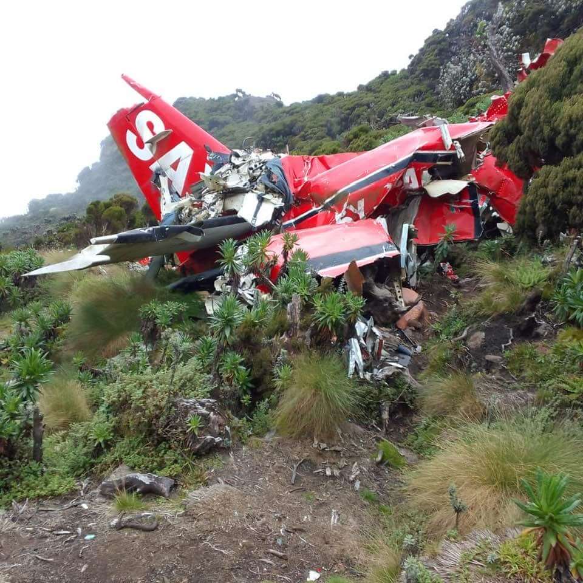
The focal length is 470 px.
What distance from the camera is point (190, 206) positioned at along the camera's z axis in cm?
904

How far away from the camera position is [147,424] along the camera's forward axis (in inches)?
156

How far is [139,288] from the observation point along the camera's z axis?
7.94 meters

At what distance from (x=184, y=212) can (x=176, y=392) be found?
17.8 ft

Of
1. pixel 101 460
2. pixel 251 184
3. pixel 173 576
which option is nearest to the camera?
pixel 173 576

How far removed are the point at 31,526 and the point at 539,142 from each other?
7.03m

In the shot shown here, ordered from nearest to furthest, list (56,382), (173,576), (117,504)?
(173,576), (117,504), (56,382)

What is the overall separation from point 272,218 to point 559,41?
7171mm

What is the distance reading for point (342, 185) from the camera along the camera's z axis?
8.55 metres

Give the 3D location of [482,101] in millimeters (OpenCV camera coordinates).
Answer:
(7250, -7204, 17672)

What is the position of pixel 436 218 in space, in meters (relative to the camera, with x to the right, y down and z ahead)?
(2.52, -1.26, 8.09)

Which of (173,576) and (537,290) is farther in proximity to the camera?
(537,290)

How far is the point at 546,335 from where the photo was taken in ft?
16.2

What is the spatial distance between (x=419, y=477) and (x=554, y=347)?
2133 mm

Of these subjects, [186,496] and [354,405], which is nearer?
[186,496]

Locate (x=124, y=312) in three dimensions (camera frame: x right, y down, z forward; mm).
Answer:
(-2652, 332, 7379)

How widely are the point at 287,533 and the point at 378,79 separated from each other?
136 feet

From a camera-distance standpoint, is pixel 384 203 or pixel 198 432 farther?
pixel 384 203

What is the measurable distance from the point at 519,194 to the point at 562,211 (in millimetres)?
2224

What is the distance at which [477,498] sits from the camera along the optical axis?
2949 millimetres

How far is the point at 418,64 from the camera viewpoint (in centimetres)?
3284

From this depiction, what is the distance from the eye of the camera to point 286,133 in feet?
120

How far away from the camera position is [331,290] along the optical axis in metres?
5.45
